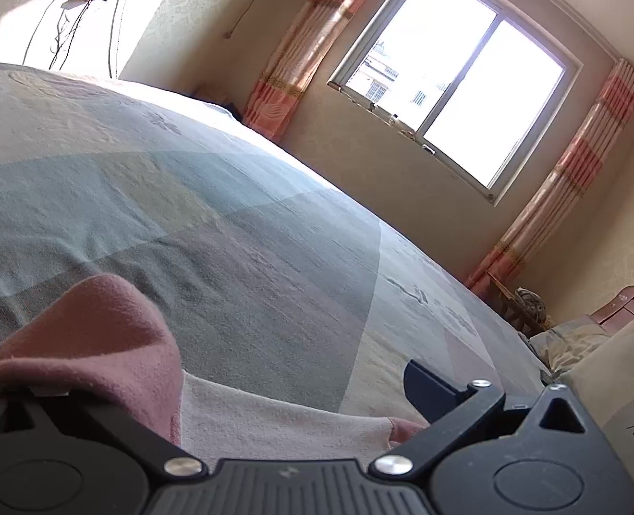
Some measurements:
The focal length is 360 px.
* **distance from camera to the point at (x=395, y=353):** 18 inches
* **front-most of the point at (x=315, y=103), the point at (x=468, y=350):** the point at (x=468, y=350)
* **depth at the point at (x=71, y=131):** 16 inches
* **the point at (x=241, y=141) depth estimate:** 41 inches
